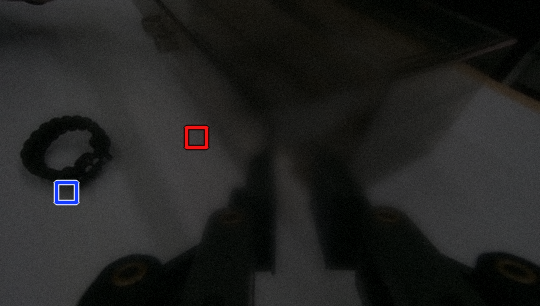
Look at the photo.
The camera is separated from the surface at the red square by 227 mm.
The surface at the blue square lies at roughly 178 mm from the camera.
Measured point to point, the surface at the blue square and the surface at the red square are 95 mm apart.
